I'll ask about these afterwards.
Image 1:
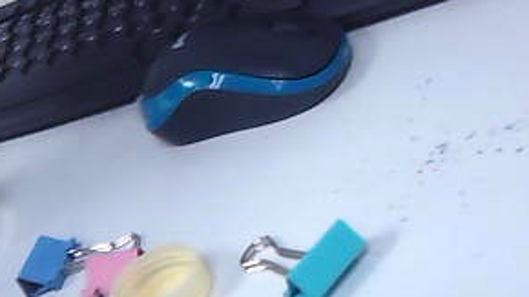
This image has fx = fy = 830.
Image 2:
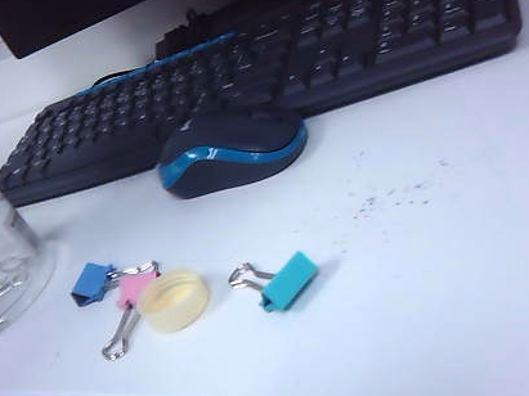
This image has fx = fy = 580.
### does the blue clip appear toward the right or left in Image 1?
left

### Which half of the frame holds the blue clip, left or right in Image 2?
left

